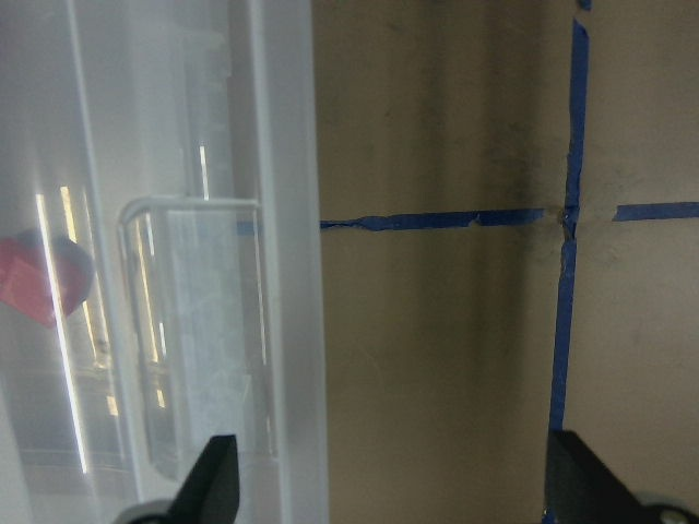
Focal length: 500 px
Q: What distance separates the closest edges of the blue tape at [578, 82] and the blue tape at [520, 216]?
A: 0.4 inches
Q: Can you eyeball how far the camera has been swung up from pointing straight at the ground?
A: 15°
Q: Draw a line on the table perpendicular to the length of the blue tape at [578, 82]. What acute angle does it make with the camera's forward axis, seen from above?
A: 88°
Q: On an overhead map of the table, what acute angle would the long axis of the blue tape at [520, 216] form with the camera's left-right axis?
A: 3°
